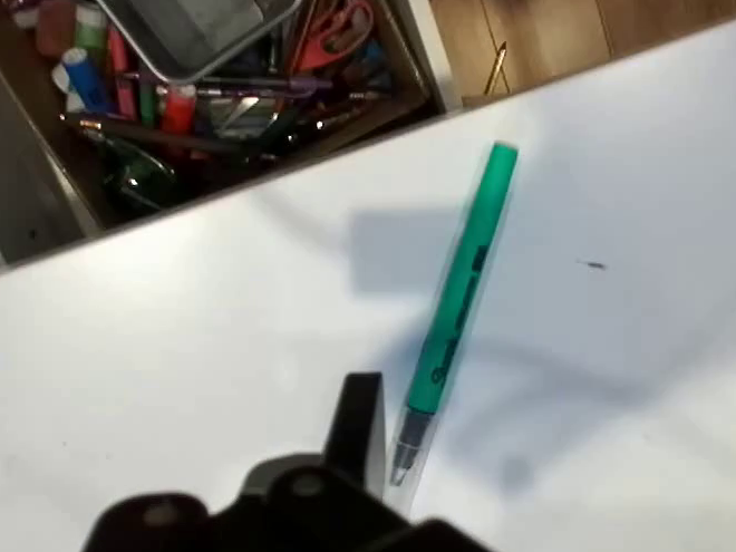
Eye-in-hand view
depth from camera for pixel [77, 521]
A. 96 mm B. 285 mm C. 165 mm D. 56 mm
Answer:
B. 285 mm
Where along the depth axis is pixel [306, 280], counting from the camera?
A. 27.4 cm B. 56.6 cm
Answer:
A. 27.4 cm
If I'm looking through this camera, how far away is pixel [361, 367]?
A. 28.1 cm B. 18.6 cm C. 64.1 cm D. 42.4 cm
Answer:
A. 28.1 cm
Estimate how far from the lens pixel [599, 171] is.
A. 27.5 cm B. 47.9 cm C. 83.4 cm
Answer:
A. 27.5 cm
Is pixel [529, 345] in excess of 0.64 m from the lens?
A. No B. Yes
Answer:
A. No
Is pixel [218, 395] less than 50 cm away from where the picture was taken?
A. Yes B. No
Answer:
A. Yes
